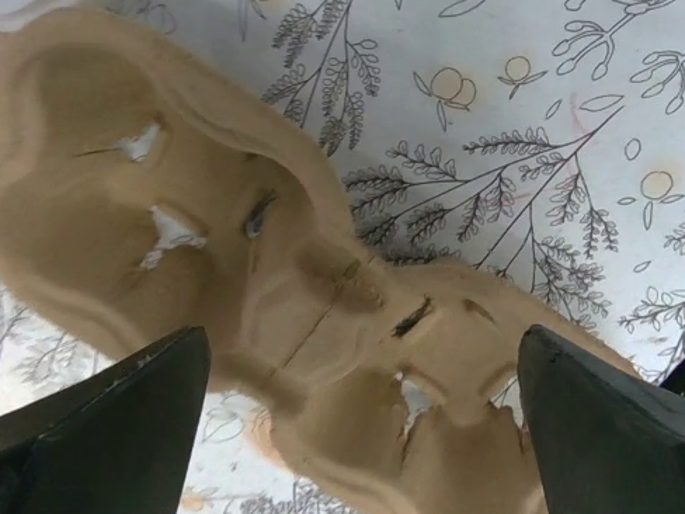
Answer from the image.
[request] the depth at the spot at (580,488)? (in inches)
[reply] Around 4.3 in.
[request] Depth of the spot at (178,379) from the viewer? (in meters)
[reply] Roughly 0.132 m.
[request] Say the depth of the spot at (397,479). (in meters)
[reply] 0.200 m, roughly.
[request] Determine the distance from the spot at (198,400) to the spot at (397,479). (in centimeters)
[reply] About 8.5 cm.
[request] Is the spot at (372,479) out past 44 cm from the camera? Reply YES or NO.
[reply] NO.
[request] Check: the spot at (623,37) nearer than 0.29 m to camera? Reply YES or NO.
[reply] YES.
